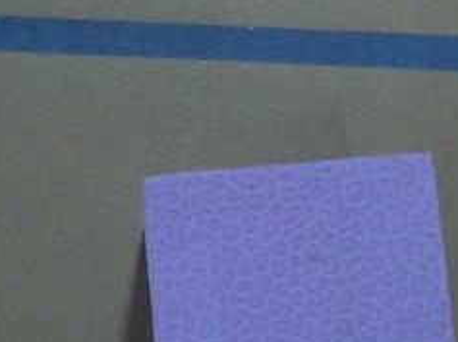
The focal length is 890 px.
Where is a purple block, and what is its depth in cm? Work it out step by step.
Position in the image: (296, 275)
Opposite edges: (155, 326), (448, 297)
Size in the image = √((448 − 155)² + (326 − 297)²) = 294 px
Actual size ≈ 6.0 cm
Depth = focal length × actual size ÷ size in the image = 890 × 6.0 ÷ 294 = 18.2 cm
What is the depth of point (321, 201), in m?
0.185
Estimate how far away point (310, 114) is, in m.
0.248
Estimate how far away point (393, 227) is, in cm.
18.4
